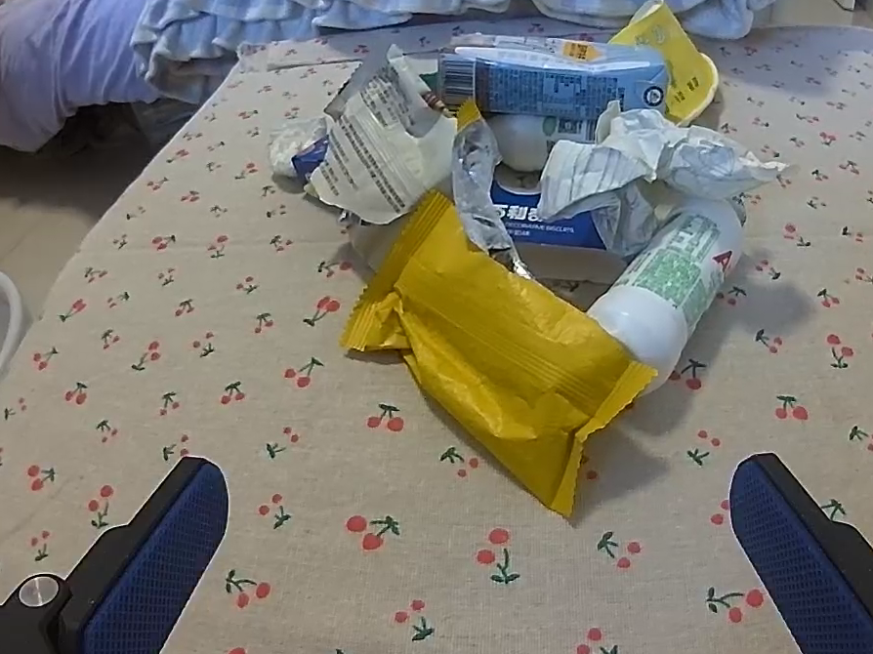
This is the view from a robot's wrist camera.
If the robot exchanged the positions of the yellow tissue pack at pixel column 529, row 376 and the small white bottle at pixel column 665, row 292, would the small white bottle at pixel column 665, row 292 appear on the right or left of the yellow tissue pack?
Left.
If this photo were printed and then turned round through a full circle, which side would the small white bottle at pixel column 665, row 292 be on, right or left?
Right.
